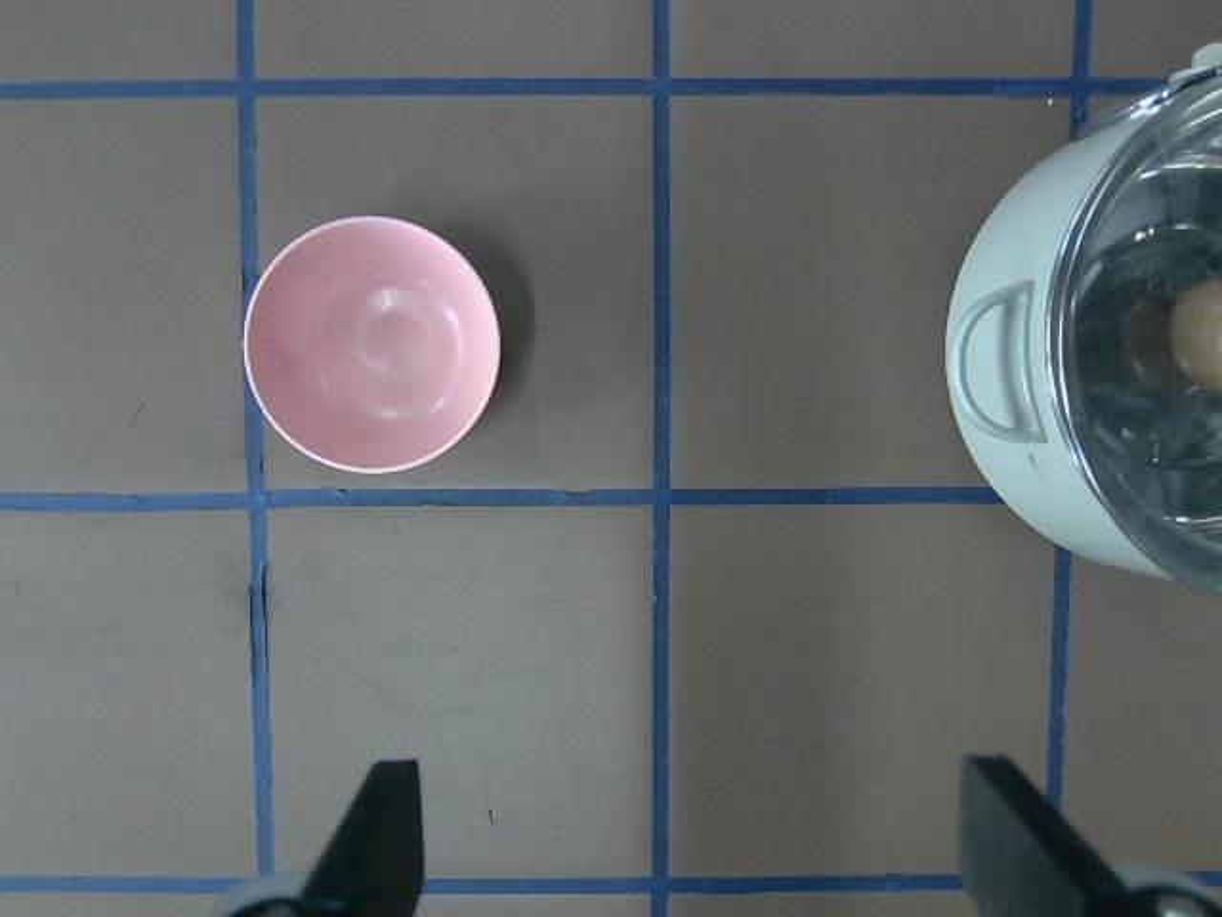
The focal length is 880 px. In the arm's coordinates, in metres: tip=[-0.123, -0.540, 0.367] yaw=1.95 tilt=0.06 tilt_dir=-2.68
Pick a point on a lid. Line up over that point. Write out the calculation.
Lid: pixel (1135, 367)
Where the gripper would land: (640, 527)
Gap right in the picture ≈ 0.268 m
Gap up in the picture ≈ 0.090 m
Picture right, in the arm's axes = (cos(yaw), sin(yaw)) = (cos(1.95), sin(1.95)) = (-0.370, 0.929)
Picture up, in the arm's axes = (-sin(yaw), cos(yaw)) = (-0.929, -0.370)
Move = gap right × picture right + gap up × picture up = 0.268 × (-0.370, 0.929) + 0.090 × (-0.929, -0.370) = (-0.183, 0.216) m
New position = tip + move = (-0.123, -0.540) + (-0.183, 0.216) = (-0.306, -0.324) m
Length of the move = √((-0.183)² + 0.216²) = 0.283 m
Lined up already (within 0.02 m)? 0.283 ≥ 0.02, so no
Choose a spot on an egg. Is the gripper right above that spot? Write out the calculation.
Egg: pixel (1190, 362)
Where the gripper would land: (640, 527)
Gap right in the picture ≈ 0.289 m
Gap up in the picture ≈ 0.093 m
Picture right, in the arm's axes = (cos(yaw), sin(yaw)) = (cos(1.95), sin(1.95)) = (-0.370, 0.929)
Picture up, in the arm's axes = (-sin(yaw), cos(yaw)) = (-0.929, -0.370)
Move = gap right × picture right + gap up × picture up = 0.289 × (-0.370, 0.929) + 0.093 × (-0.929, -0.370) = (-0.193, 0.234) m
New position = tip + move = (-0.123, -0.540) + (-0.193, 0.234) = (-0.316, -0.306) m
Length of the move = √((-0.193)² + 0.234²) = 0.303 m
Lined up (within 0.02 m)? 0.303 ≥ 0.02, so no
